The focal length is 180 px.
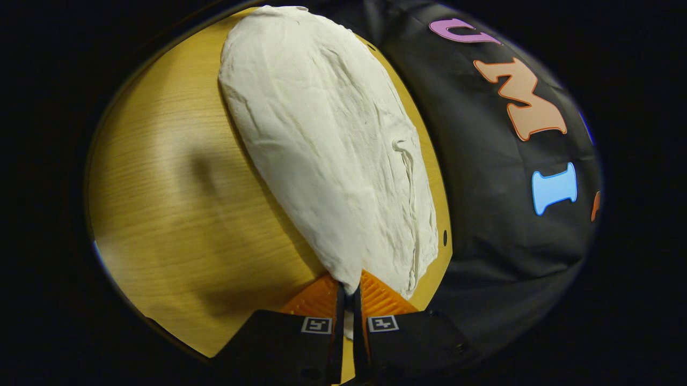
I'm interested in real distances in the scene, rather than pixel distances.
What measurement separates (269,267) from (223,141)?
9.5 centimetres

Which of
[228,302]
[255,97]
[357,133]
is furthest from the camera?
[357,133]

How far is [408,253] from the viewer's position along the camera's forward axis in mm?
208

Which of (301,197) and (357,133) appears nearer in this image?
(301,197)

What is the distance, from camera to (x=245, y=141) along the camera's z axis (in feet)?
0.309

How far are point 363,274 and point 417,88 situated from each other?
77.3 centimetres

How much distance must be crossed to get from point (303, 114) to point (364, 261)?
158mm

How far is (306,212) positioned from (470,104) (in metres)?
0.693

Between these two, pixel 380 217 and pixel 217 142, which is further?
pixel 380 217

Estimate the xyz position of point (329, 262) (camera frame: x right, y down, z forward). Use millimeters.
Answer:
(-11, 54, 116)

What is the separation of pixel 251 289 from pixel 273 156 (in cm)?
9.8

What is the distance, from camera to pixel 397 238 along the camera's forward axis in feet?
0.651

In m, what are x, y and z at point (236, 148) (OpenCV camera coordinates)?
(-0.069, -0.036, 0.090)

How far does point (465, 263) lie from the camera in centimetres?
54.7

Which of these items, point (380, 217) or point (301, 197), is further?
point (380, 217)

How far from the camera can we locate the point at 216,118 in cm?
7.8

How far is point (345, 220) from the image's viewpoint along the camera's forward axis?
139mm

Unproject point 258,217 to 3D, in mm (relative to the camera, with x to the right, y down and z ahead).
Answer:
(-53, 15, 97)

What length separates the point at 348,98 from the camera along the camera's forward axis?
17.0 cm

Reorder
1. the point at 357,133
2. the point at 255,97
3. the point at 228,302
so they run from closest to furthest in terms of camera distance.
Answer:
the point at 228,302
the point at 255,97
the point at 357,133

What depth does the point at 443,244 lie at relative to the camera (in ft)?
1.494

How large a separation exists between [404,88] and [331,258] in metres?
0.737

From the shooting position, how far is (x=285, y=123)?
0.366ft
